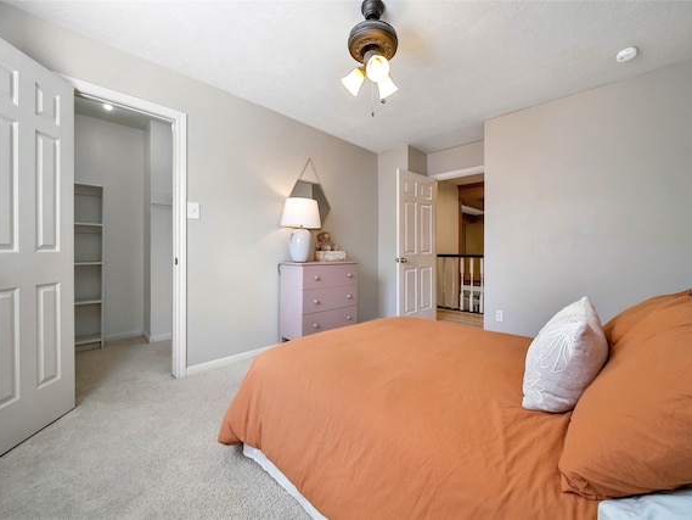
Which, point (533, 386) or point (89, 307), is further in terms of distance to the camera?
point (89, 307)

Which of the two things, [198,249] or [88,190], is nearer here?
[198,249]

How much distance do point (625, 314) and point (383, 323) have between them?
3.86 ft

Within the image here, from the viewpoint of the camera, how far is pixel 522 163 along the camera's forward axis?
2725 millimetres

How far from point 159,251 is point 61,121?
5.78 feet

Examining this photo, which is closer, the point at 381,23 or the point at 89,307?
the point at 381,23

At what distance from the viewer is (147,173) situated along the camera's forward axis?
11.1ft

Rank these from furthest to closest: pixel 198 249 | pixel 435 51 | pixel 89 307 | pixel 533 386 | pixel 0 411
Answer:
pixel 89 307 > pixel 198 249 > pixel 435 51 > pixel 0 411 > pixel 533 386

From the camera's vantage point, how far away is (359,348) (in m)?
1.34

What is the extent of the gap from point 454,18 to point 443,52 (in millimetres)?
300

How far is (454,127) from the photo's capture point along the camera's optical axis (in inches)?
124

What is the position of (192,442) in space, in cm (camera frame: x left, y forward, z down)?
(78, 155, 94)

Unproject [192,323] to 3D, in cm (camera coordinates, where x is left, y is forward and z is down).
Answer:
(123, 244, 52)

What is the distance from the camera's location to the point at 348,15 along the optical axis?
66.2 inches

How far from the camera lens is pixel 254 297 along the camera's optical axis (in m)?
2.81

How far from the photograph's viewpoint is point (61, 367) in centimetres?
186

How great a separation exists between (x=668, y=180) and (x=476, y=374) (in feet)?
7.81

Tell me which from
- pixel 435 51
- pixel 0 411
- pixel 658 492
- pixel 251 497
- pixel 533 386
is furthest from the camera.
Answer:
pixel 435 51

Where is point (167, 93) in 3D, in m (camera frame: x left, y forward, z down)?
(1.36, 2.32, -1.28)

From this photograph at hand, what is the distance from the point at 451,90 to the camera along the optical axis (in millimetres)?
2435

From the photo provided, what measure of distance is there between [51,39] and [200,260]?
1594 millimetres

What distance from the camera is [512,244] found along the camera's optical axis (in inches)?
111

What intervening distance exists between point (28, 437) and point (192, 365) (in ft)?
2.98
